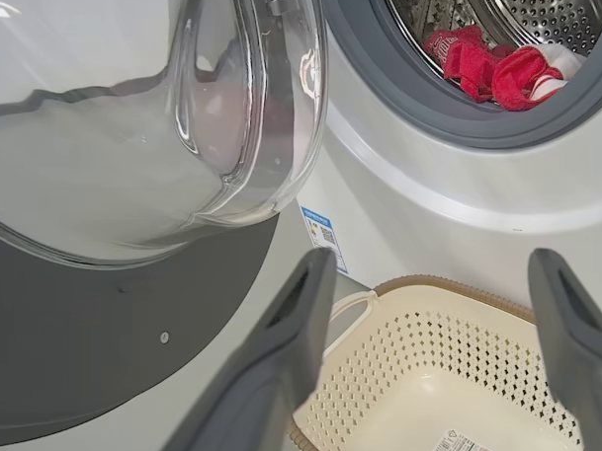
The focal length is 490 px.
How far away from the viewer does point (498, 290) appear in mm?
479

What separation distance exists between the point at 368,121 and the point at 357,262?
0.756 feet

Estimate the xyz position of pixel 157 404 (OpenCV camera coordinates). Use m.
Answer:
(-0.185, 0.238, 0.699)

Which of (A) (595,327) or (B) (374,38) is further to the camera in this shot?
(B) (374,38)

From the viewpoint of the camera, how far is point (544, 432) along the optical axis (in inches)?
18.85

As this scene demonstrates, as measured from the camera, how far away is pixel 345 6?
18.73 inches

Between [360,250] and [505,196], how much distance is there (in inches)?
10.60

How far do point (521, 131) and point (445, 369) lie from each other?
32.5 centimetres

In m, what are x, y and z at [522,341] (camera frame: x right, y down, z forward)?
(0.224, 0.122, 0.464)

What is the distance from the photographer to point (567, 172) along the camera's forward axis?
0.36 m

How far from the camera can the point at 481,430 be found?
1.671 ft

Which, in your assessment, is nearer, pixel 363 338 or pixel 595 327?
pixel 595 327

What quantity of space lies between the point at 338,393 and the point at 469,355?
15.6 cm

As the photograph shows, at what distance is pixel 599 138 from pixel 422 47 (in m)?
0.26

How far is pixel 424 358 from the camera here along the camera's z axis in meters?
0.58

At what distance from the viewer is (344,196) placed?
618 millimetres

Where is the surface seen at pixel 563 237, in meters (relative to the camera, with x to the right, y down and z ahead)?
(0.217, 0.010, 0.371)

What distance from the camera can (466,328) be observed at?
0.52 metres

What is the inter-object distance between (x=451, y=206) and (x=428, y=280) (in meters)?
0.10

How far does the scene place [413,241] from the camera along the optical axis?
0.55m
